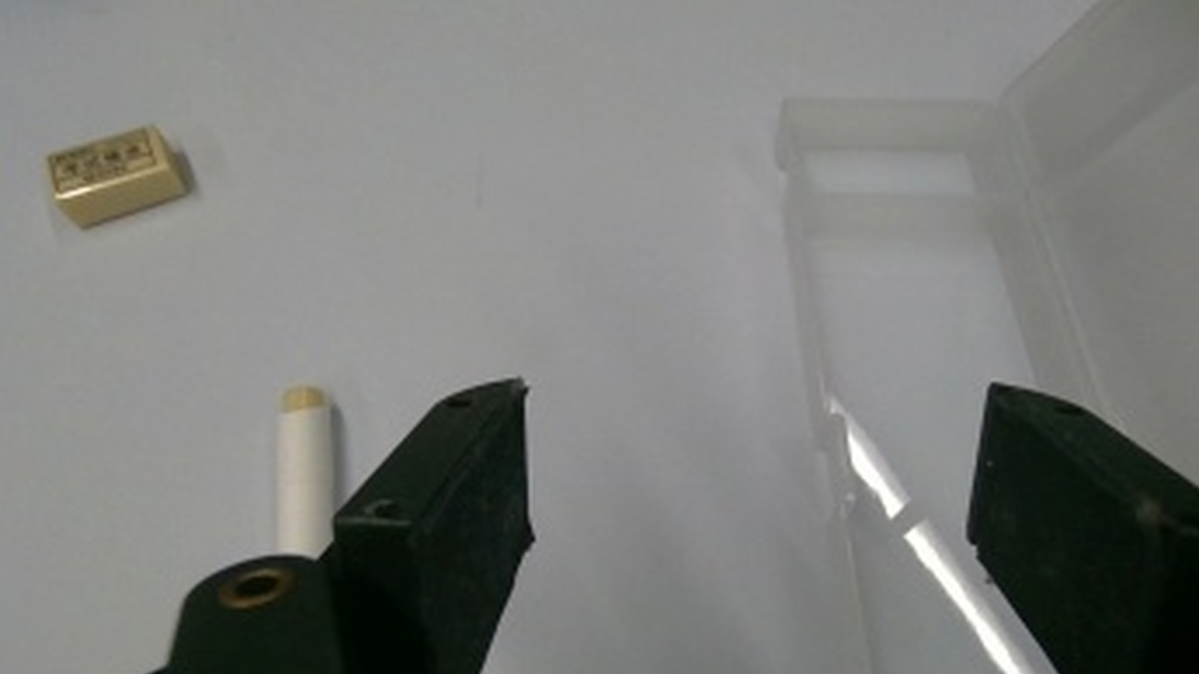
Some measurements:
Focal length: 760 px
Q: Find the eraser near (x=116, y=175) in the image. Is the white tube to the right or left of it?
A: right
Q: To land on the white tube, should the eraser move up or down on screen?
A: down
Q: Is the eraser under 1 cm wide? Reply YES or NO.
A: NO
